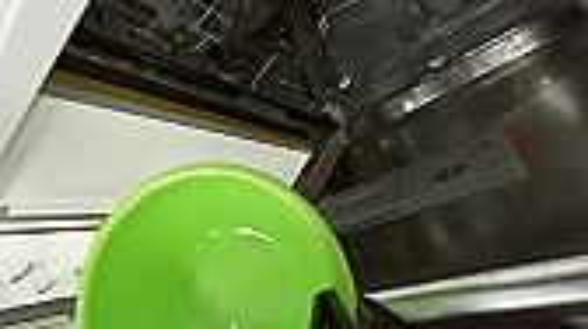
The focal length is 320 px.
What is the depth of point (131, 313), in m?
0.15
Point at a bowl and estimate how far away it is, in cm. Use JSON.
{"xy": [218, 253], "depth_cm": 17.7}
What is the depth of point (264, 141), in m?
0.64
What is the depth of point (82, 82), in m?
0.39
